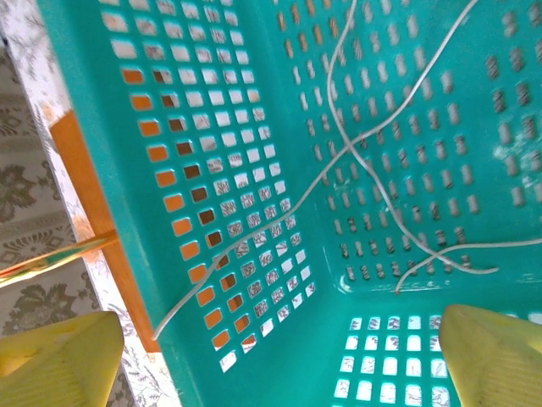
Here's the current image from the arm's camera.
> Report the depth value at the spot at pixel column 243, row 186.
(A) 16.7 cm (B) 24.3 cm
A
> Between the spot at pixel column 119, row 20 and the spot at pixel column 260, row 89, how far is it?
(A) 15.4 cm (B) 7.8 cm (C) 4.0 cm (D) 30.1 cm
B
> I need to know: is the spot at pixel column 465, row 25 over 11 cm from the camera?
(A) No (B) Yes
B
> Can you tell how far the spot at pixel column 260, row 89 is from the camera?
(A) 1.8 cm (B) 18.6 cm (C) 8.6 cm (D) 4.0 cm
B
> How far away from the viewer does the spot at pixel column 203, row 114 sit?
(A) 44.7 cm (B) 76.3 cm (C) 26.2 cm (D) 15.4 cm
D
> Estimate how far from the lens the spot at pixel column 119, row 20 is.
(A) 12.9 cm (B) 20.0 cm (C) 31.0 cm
A
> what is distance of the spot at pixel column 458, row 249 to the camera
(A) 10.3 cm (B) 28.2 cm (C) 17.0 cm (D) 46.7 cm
C
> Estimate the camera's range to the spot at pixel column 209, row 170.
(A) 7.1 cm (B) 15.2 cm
B
